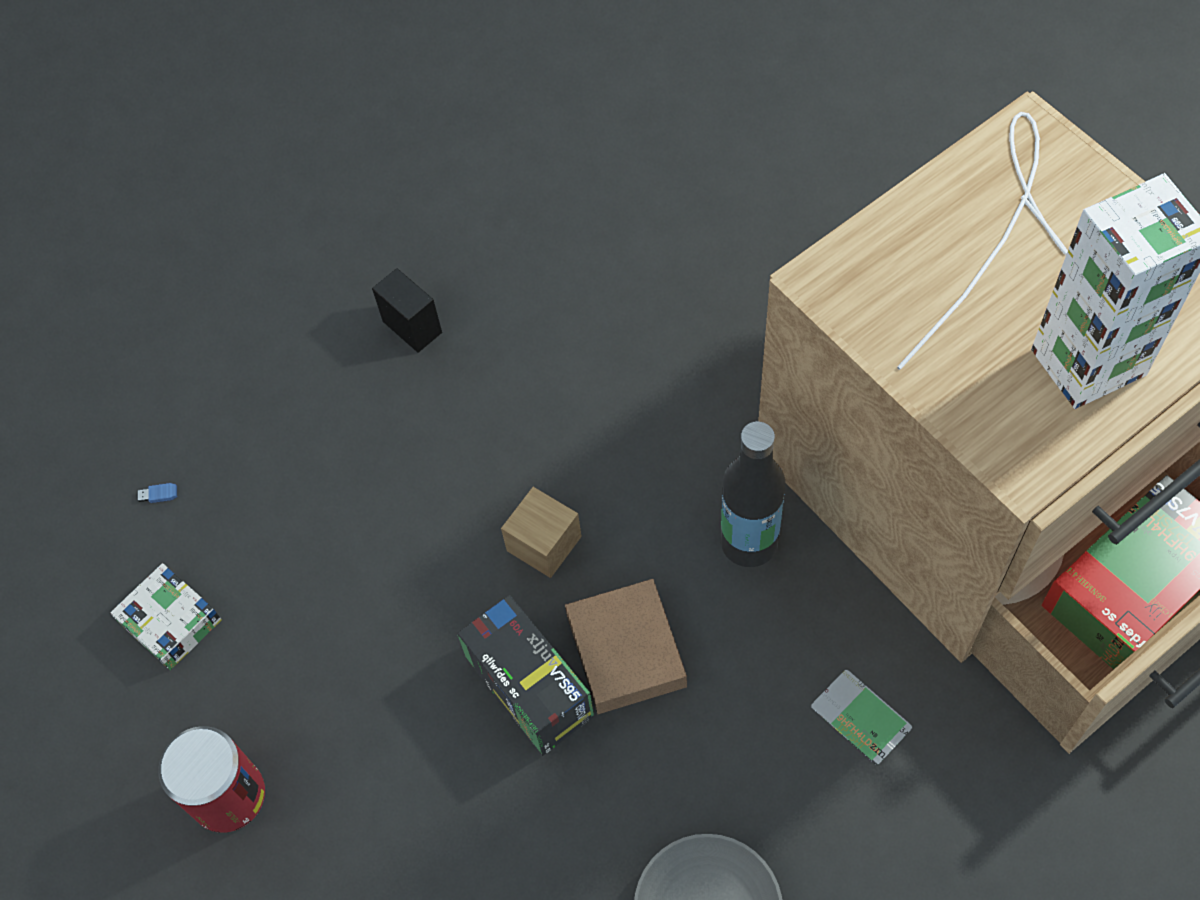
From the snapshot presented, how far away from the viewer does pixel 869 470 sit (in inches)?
56.71

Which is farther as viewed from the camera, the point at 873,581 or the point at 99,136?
the point at 99,136

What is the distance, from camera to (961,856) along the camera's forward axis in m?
1.451

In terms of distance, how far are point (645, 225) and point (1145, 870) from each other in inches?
34.53

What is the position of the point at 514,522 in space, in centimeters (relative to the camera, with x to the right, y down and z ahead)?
(-8.7, 7.4, 157.4)

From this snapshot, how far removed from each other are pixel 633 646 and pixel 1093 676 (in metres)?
0.452

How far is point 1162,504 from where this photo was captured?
133.9cm

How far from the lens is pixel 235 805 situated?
56.93 inches

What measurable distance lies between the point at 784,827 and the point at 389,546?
50.0 centimetres

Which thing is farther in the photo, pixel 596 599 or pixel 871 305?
pixel 596 599

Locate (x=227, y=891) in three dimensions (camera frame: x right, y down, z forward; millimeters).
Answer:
(-355, 420, 1471)

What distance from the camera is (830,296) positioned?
1.360m

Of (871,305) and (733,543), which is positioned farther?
(733,543)

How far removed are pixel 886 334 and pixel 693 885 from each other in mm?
544

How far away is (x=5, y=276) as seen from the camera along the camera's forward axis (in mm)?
1820

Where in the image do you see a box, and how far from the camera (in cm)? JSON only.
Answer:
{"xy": [1119, 290], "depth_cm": 114.7}

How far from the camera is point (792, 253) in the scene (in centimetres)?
177.8

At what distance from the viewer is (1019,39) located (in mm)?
1908
